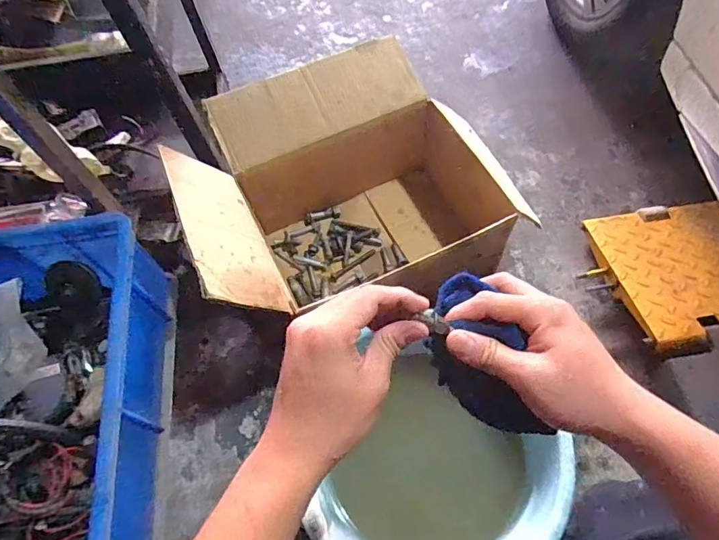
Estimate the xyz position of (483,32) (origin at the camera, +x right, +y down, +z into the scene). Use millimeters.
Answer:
(356, -679, 1336)

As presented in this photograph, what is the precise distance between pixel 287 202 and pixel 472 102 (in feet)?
1.882

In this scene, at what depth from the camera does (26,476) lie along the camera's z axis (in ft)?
1.722

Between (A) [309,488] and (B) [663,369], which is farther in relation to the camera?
(B) [663,369]

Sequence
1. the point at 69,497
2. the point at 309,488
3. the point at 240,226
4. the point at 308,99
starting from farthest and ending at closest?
the point at 308,99 → the point at 240,226 → the point at 69,497 → the point at 309,488

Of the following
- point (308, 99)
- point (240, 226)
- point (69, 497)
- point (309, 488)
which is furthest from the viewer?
point (308, 99)

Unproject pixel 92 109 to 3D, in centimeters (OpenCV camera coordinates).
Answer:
(-59.9, -36.0, 107.7)

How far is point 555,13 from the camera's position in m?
1.335

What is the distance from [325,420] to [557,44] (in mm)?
1365

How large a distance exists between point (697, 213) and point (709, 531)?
880 mm

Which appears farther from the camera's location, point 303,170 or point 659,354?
point 303,170

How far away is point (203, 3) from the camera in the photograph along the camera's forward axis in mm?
1370

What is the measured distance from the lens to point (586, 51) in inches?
45.41

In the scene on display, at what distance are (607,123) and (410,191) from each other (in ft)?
1.731

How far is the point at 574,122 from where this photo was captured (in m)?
1.143

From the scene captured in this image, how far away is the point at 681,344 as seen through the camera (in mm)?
762

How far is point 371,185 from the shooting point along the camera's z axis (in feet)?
3.399

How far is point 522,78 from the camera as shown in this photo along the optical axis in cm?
122.9

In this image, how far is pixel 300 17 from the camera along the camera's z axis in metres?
1.419

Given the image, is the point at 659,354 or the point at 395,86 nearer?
the point at 659,354

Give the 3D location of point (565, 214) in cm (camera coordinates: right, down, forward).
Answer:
(44.9, -12.0, 100.6)

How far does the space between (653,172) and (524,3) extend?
27.31 inches

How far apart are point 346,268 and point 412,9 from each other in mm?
907
